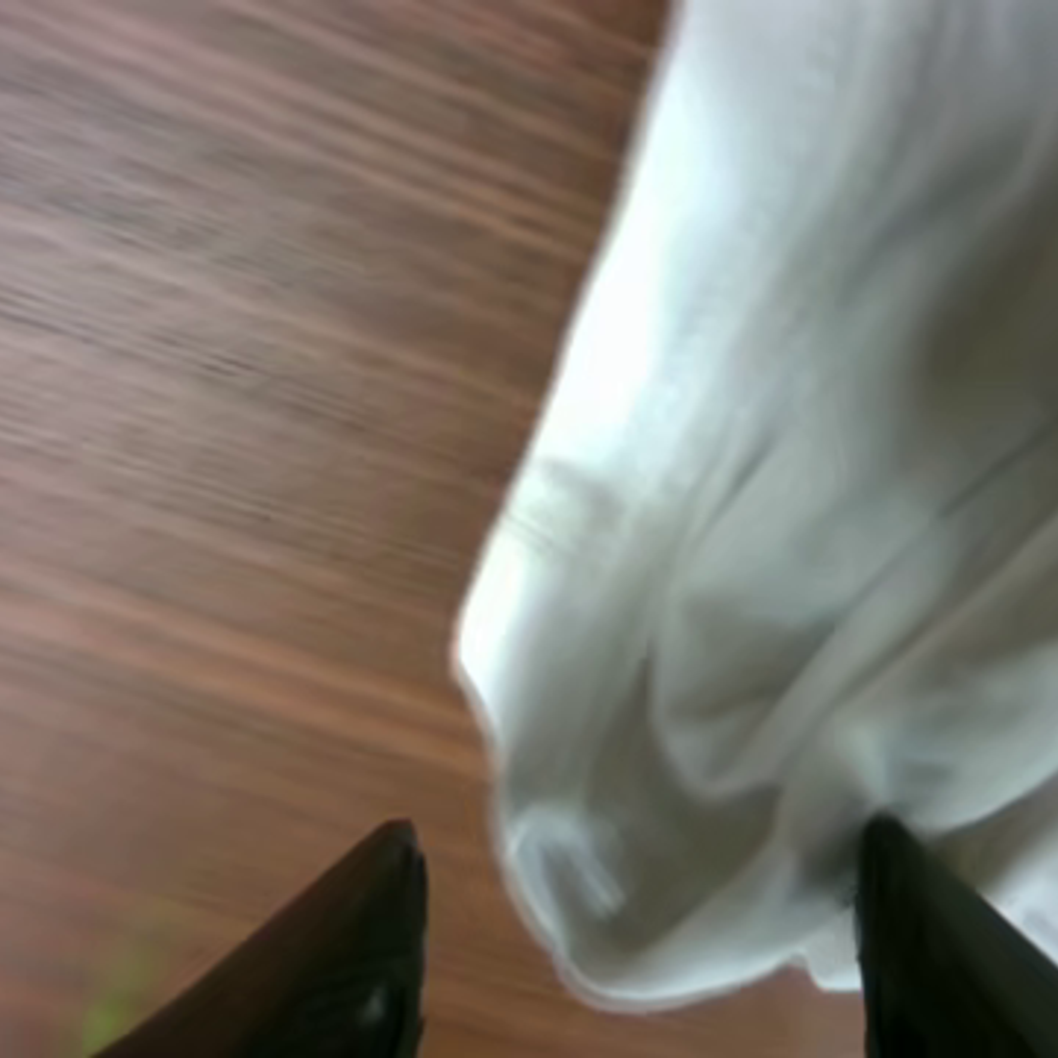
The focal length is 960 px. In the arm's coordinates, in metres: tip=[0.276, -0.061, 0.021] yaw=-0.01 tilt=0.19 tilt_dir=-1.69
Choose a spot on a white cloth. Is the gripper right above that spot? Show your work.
White cloth: at (1041, 539)
Spot straight below the gripper: (646, 683)
Error right in the picture ≈ 0.043 m
Error up in the picture ≈ 0.022 m
Picture right, in the arm's axes = (cos(yaw), sin(yaw)) = (cos(-0.01), sin(-0.01)) = (1.000, -0.010)
Picture up, in the arm's axes = (-sin(yaw), cos(yaw)) = (0.010, 1.000)
Move = error right × picture right + error up × picture up = 0.043 × (1.000, -0.010) + 0.022 × (0.010, 1.000) = (0.043, 0.022) m
New position = tip + move = (0.276, -0.061) + (0.043, 0.022) = (0.319, -0.039) m
Distance to move = √(0.043² + 0.022²) = 0.048 m
Lined up (within 0.02 m)? 0.048 ≥ 0.02, so no
